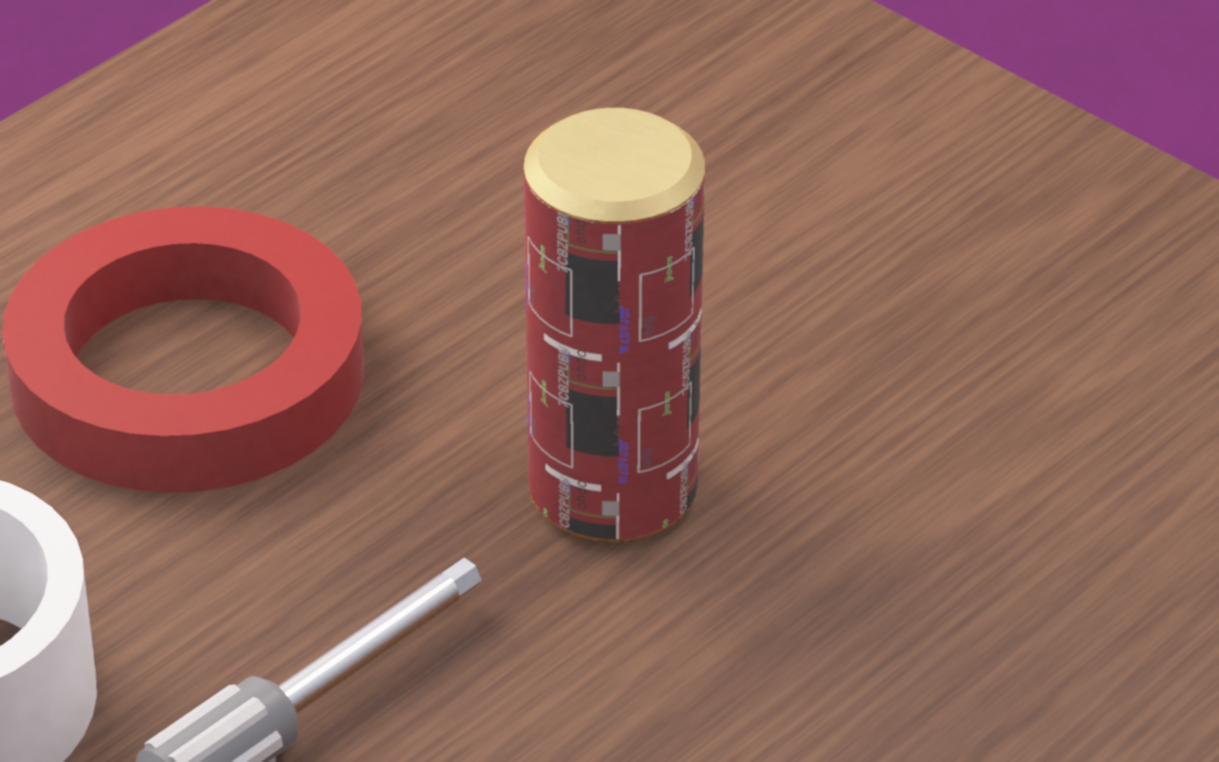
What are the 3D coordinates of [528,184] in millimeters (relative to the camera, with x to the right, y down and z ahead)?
(-24, -57, 1150)

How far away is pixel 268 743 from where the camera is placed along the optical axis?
3.723ft

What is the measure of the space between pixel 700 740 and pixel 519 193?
0.27 metres

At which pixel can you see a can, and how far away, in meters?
[613,322], 1.160 meters

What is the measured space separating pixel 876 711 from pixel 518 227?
0.836ft

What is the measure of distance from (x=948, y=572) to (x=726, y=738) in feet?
0.33

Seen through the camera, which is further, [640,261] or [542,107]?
[542,107]

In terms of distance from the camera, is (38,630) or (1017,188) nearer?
(38,630)

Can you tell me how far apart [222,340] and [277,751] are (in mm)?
198

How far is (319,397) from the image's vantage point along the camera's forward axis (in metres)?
1.24

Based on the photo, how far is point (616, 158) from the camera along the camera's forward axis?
3.777ft

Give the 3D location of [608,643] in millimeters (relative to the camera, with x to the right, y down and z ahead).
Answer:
(0, 79, 1189)

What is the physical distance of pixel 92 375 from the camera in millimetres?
1246

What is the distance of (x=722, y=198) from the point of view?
135.4 cm

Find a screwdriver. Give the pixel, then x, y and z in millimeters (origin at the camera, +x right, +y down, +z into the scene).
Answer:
[272,709], at (-97, 95, 1137)

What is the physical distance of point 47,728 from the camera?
113.7cm

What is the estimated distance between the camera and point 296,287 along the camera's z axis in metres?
1.28

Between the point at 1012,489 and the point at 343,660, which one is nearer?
the point at 343,660

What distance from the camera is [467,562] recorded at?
46.91 inches
